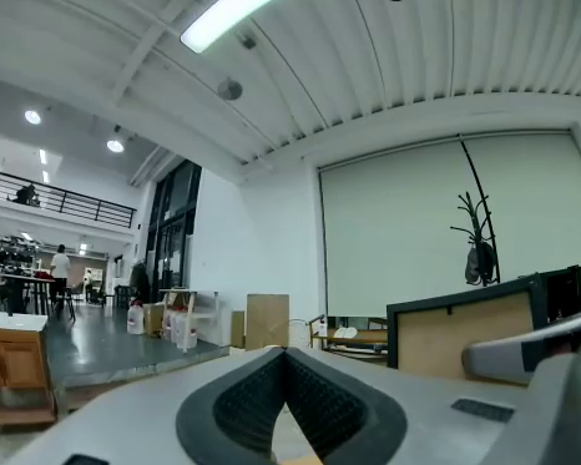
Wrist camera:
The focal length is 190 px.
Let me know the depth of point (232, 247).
263.9 cm.
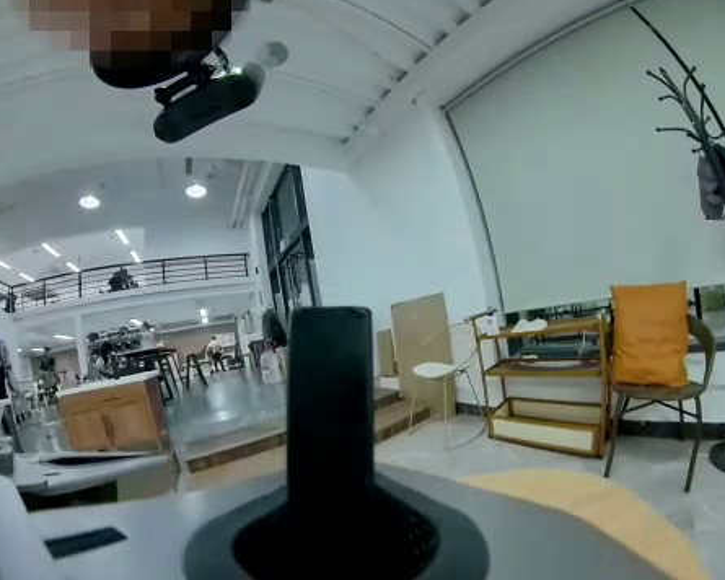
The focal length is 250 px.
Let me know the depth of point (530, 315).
168.1 cm.
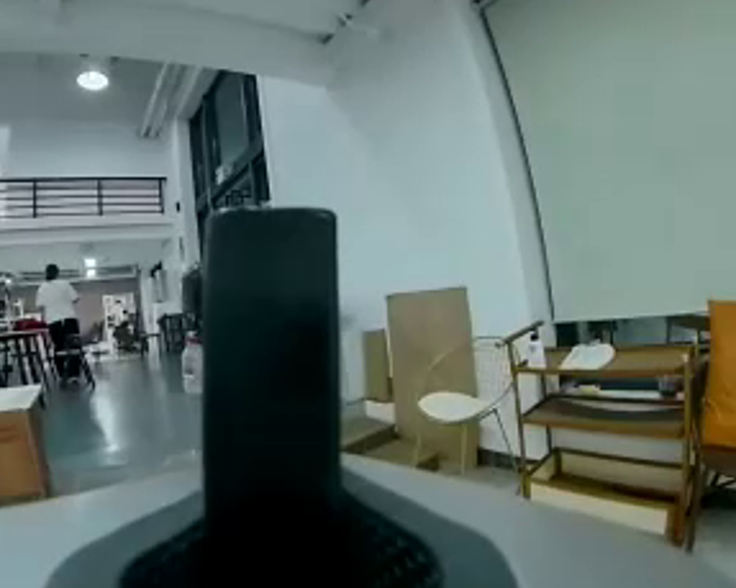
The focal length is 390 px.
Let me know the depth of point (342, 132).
270.2 cm.
